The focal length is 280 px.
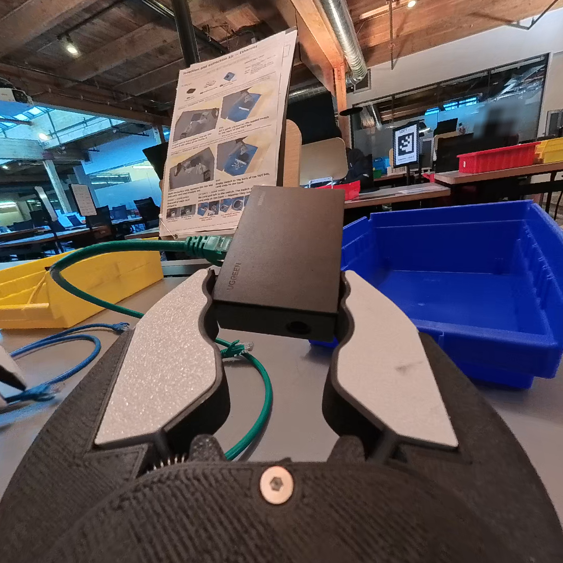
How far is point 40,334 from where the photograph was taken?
1.541 ft

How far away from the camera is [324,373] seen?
10.28 inches

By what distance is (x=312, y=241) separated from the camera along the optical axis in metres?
0.130

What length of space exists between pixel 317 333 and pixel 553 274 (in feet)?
0.673

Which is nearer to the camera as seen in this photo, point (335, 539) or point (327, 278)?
point (335, 539)

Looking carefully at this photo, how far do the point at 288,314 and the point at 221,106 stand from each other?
0.665 metres

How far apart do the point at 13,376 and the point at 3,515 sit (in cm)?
31.6

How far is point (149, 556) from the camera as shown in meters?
0.040

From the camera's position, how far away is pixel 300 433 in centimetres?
20.2

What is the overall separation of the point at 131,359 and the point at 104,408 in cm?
1.6

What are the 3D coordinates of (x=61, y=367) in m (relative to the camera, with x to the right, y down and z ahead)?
(-0.278, 0.110, 0.346)

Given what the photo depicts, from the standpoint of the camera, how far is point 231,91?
0.627 meters

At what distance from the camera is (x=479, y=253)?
41.6cm

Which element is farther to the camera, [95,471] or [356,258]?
[356,258]

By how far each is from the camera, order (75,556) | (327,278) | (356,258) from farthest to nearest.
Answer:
(356,258) > (327,278) > (75,556)

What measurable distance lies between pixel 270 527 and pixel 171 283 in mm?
657

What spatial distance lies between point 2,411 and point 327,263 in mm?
372

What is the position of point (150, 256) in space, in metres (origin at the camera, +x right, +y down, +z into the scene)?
(-0.302, -0.056, 0.644)

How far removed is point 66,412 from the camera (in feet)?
0.211

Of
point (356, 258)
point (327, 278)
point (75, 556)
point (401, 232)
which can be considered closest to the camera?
point (75, 556)

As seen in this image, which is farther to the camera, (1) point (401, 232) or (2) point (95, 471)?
(1) point (401, 232)

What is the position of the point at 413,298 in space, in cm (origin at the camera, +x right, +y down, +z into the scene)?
(17.9, 2.3, 38.0)

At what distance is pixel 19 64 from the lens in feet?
14.487
